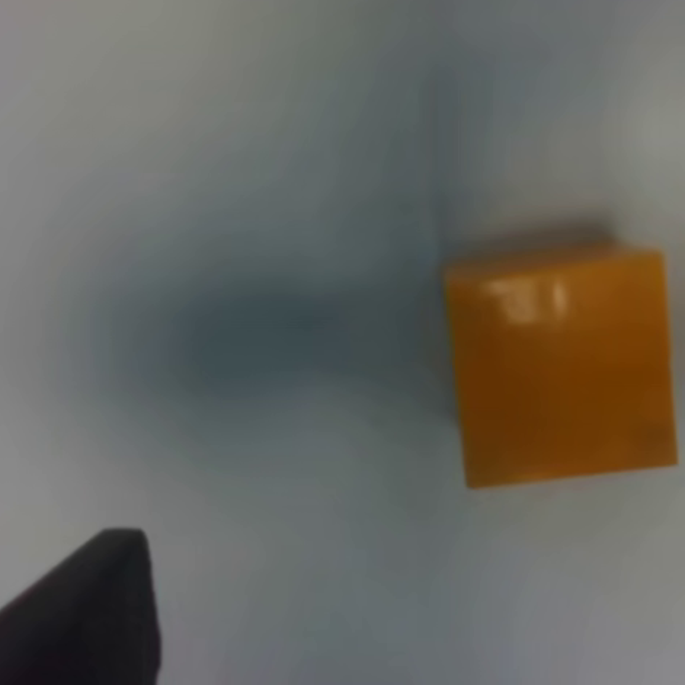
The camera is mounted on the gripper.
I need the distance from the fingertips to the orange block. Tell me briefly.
Distance is 5.5 centimetres.
